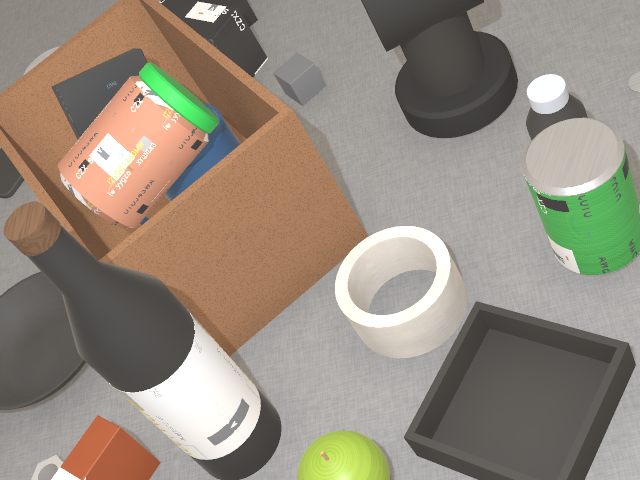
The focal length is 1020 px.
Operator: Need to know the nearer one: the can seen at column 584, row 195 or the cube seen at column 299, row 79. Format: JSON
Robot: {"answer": "can"}
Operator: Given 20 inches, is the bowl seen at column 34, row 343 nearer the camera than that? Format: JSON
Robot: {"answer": false}
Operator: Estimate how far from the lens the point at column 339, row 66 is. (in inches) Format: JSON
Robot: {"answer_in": 42.5}
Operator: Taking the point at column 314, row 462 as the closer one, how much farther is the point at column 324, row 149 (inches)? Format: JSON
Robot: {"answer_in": 11.2}
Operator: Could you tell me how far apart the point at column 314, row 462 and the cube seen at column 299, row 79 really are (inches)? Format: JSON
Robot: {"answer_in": 17.8}
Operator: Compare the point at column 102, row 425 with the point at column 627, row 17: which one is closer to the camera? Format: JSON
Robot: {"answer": "point at column 102, row 425"}
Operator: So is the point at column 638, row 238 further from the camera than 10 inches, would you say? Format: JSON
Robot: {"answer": true}
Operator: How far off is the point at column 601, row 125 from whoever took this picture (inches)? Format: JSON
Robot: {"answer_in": 29.3}
